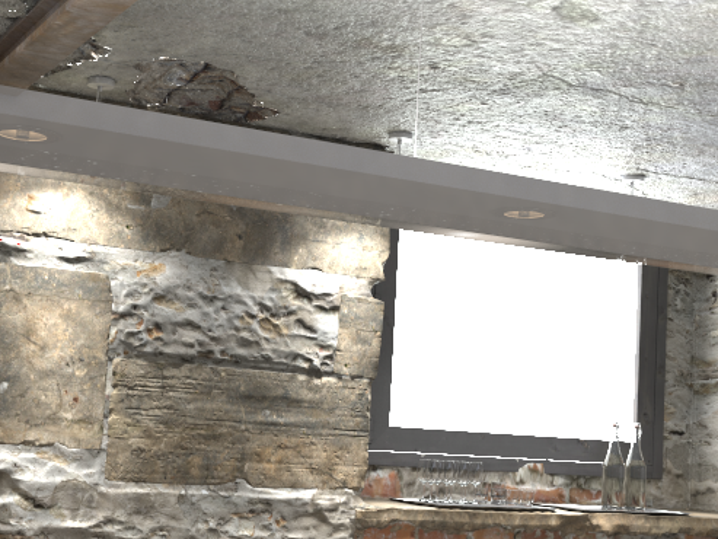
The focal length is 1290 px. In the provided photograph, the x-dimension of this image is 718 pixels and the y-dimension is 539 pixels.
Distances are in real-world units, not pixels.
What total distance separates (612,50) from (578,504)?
214 cm

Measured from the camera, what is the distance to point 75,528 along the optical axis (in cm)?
336

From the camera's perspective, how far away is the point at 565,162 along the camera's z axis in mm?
4035

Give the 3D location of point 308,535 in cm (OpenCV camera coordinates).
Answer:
(-15, 77, 370)

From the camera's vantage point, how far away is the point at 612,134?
3.66m

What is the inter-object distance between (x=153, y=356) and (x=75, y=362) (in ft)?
0.73

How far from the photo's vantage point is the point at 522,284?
15.3 feet

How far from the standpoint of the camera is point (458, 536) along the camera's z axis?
3.95m

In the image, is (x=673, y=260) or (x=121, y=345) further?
(x=121, y=345)

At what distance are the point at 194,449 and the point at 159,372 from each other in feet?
0.78

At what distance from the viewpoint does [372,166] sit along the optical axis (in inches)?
84.0

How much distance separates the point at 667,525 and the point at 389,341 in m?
1.11

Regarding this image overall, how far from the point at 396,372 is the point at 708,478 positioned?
1343 mm

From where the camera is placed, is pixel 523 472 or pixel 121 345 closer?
pixel 121 345

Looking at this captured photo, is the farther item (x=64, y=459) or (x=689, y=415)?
(x=689, y=415)

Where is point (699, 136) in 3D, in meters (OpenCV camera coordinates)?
(0.94, -0.37, 3.63)

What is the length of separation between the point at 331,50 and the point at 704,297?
8.21 feet

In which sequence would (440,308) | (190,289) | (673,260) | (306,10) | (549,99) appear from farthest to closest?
(440,308)
(190,289)
(549,99)
(306,10)
(673,260)

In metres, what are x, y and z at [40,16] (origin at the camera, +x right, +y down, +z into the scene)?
(-0.70, -0.55, 2.81)

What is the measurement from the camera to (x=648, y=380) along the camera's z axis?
4.86m

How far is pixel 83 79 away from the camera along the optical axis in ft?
10.9

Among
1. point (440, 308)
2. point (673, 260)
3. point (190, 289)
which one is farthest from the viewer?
point (440, 308)

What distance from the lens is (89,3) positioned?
246 cm
